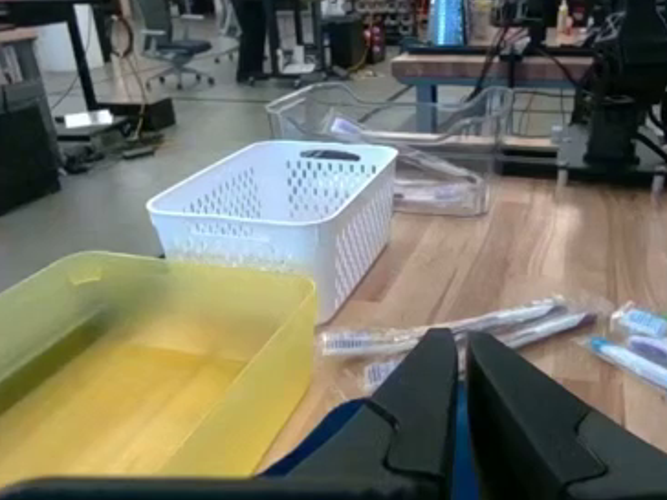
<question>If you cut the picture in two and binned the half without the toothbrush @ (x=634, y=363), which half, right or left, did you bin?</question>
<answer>left</answer>
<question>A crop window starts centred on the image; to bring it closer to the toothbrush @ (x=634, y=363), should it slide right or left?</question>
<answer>right</answer>
